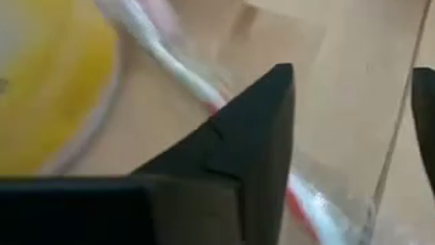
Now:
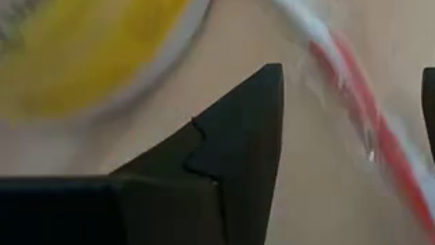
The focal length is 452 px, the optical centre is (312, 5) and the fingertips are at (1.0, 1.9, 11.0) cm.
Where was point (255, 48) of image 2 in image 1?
[159, 113]
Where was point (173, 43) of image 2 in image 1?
[92, 119]
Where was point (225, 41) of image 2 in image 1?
[135, 111]
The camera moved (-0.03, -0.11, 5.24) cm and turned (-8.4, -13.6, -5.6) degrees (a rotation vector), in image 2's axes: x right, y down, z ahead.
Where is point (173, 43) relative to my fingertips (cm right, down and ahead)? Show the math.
Match in image 1: (92, 119)
Lens distortion: small
With the camera's turn undone = (92, 119) rotated by (8.4, 13.6, 5.6) degrees = (210, 29)
Shift in x = 210 − 173 = 37 px
Pixels from centre = 210 − 312 = -102 px
Depth = (focal length × move right − pixels from centre × move ahead) / shift = (452 × (-0.03) − (-102) × 5.24) / 37 = (-13.56 − (-534.48)) / 37 = 520.92 / 37 = 14.1 cm
Right of the camera = (x − centre x) × depth / focal length = (173 − 312) × 14.1 / 452 = -4.3 cm
Down from the camera = (y − centre y) × depth / focal length = (43 − 5) × 14.1 / 452 = 1.2 cm
From the fingertips = (right, down, depth) − fingertips = (-4.3, 1.2, 14.1) − (1.0, 1.9, 11.0) = (-5.3, -0.7, 3.1) cm
Is that point where the fingertips would close? no
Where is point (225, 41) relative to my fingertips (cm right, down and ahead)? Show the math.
Match in image 1: (135, 111)
Lens distortion: small, but the point shifts too little to triangulate reliably
Depth by eye ≈ 15.6 cm
Right of the camera = (x − centre x) × depth / focal length = (225 − 312) × 15.6 / 452 = -3.0 cm
Down from the camera = (y − centre y) × depth / focal length = (41 − 5) × 15.6 / 452 = 1.2 cm
From the fingertips = (right, down, depth) − fingertips = (-3.0, 1.2, 15.6) − (1.0, 1.9, 11.0) = (-4.0, -0.7, 4.6) cm
Is that point where the fingertips would close? no
